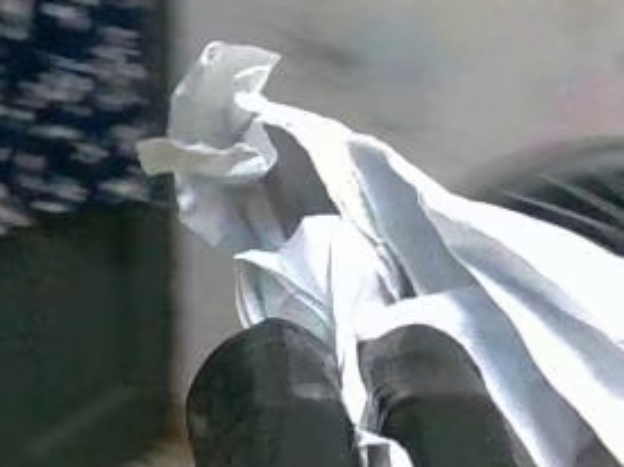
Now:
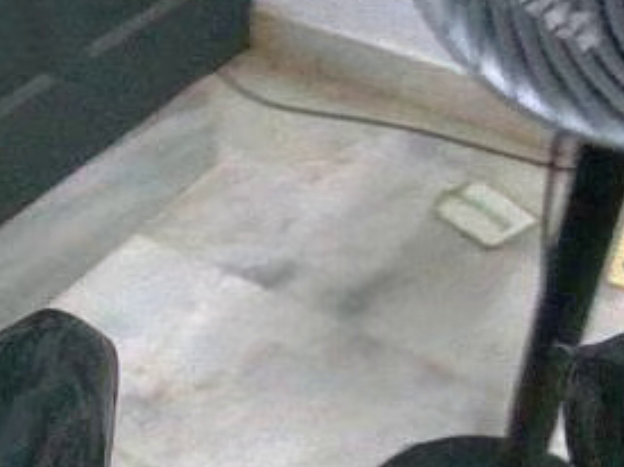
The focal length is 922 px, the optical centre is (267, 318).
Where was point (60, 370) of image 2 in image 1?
on the gripper
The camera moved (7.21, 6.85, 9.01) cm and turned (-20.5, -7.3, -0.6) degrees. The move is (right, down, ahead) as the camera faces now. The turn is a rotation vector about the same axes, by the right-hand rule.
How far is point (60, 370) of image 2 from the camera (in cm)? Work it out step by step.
Match in image 1: it moves with the camera, so can't triangulate
Estimated depth ~ 8.3 cm
